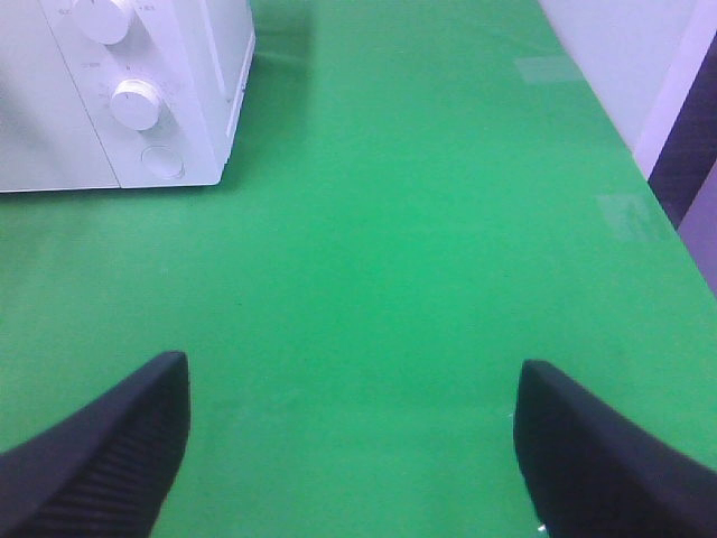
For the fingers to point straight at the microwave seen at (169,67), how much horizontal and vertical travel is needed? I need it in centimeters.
13.6 centimeters to the left / 4.7 centimeters up
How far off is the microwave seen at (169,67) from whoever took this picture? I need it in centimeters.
42.9 centimeters
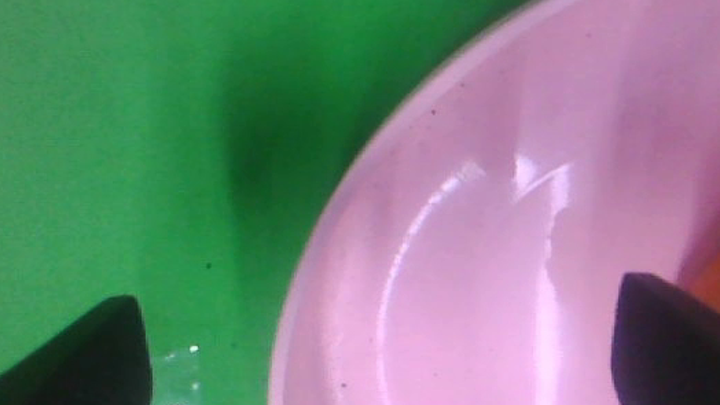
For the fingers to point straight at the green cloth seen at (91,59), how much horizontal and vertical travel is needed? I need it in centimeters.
5.2 centimeters to the left / 4.2 centimeters up
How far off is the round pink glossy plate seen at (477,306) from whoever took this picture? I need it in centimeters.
15.3 centimeters
